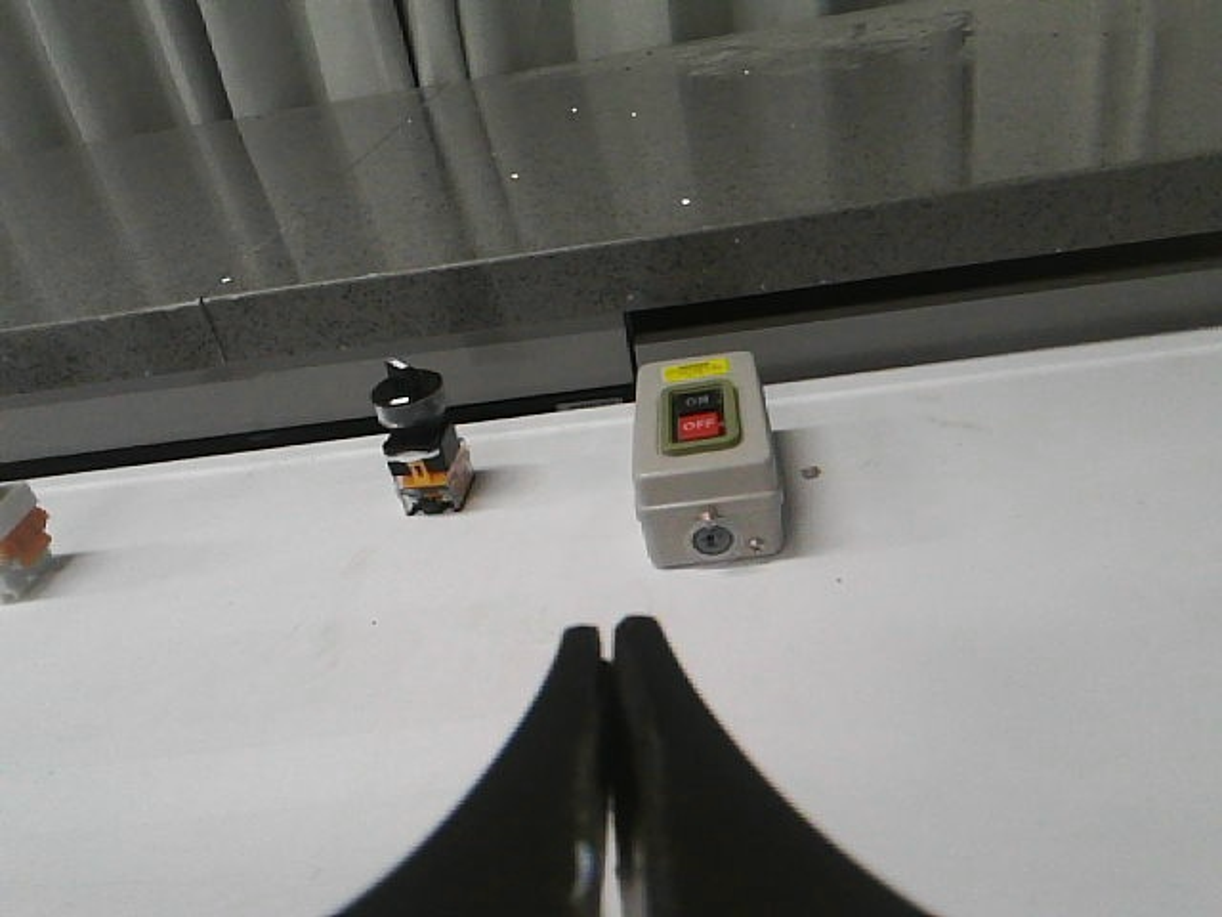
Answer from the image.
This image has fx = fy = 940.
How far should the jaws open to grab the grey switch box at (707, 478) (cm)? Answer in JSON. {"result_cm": 5.6}
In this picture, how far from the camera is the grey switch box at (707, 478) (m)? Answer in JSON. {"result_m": 0.368}
